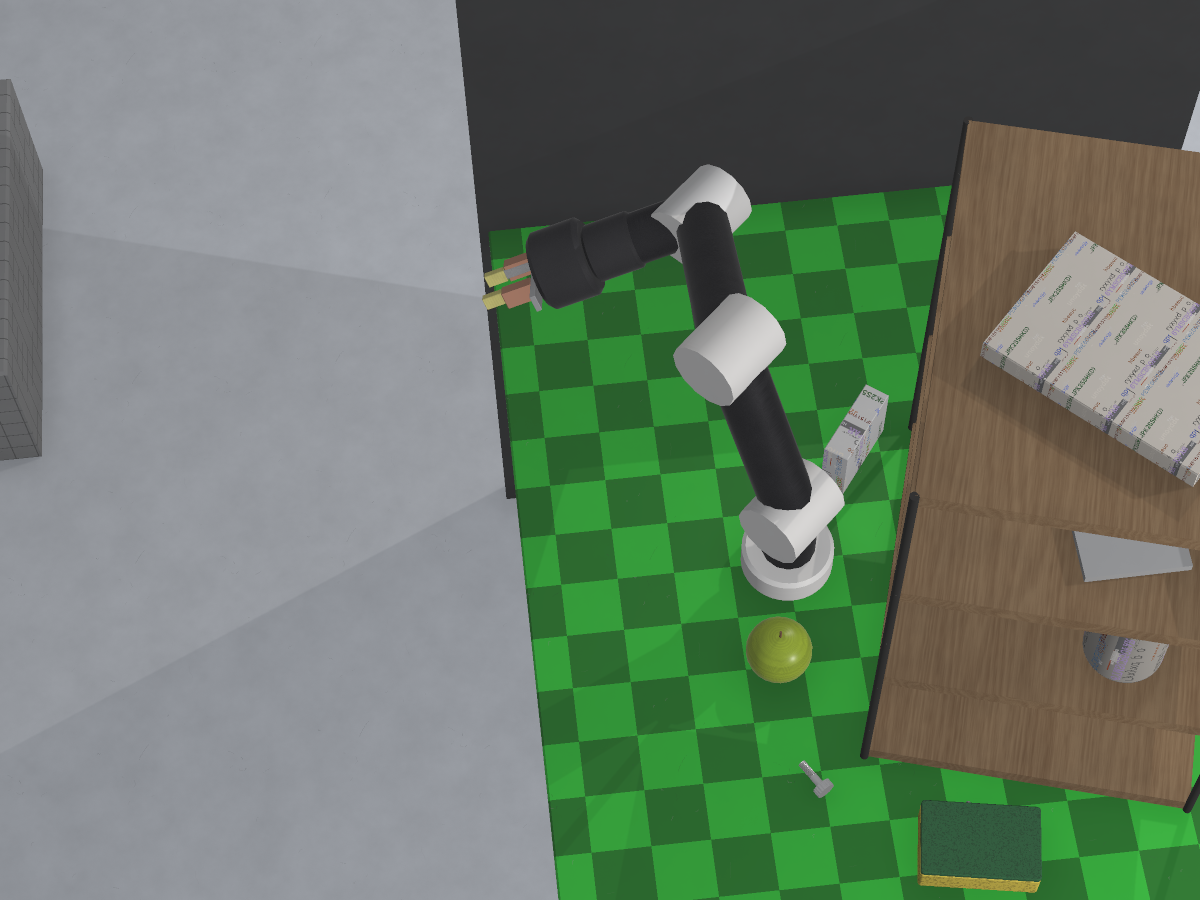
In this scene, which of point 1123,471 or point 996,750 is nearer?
point 1123,471

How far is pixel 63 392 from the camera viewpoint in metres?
3.376

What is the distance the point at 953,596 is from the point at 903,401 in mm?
542

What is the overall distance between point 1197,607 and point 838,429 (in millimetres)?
520

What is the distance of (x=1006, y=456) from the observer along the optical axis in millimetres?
1991

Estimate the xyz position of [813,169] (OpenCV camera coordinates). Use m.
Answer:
(0.233, -0.306, 2.715)

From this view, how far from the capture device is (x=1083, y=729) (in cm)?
242.6

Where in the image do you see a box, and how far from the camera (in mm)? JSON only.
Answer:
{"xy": [855, 436], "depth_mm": 2528}

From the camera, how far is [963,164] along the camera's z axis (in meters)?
2.134

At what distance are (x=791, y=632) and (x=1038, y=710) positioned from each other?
0.832 feet

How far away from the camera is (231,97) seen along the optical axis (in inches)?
142.53

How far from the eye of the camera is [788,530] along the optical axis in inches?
94.55

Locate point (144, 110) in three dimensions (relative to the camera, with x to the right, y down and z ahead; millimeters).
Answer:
(-660, -492, 3611)

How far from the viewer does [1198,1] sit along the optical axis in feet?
8.314

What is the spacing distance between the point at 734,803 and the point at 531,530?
14.23 inches

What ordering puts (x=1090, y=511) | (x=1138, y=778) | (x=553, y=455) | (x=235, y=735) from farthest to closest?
1. (x=235, y=735)
2. (x=553, y=455)
3. (x=1138, y=778)
4. (x=1090, y=511)

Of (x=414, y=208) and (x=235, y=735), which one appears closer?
(x=235, y=735)

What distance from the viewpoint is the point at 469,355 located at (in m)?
3.395

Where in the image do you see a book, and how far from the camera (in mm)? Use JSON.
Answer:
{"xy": [1110, 352], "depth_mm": 2015}
